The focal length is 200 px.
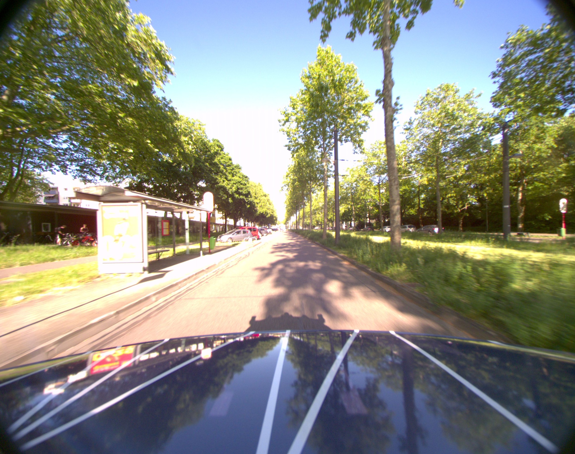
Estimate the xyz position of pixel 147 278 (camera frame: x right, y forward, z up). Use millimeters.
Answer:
(-4451, 6362, -1565)

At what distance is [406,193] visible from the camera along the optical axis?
123ft

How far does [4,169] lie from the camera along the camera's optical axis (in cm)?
1736

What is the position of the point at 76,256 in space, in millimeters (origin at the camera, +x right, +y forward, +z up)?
(-10735, 10236, -1393)

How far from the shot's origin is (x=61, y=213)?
20.8 metres

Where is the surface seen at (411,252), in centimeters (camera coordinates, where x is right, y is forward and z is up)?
(548, 898, -102)

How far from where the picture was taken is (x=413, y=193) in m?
37.6

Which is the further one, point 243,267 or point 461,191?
point 461,191

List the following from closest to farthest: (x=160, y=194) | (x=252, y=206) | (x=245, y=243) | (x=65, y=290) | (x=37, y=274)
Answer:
(x=65, y=290), (x=37, y=274), (x=245, y=243), (x=160, y=194), (x=252, y=206)

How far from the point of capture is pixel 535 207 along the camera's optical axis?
25.3 meters

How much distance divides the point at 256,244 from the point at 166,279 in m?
13.0

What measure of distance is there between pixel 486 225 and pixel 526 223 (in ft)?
45.9

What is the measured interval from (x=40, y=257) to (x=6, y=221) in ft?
52.2

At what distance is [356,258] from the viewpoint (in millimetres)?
7670

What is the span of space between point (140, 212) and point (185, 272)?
98.5 inches

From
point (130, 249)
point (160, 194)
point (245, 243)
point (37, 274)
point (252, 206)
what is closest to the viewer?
point (130, 249)

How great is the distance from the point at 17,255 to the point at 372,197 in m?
56.4

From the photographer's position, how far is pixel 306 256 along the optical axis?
37.3 ft

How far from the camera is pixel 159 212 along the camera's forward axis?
9.28m

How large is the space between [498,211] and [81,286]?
4325 cm

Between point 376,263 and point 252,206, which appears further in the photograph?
point 252,206

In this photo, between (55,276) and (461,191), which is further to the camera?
(461,191)

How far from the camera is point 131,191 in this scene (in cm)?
2145
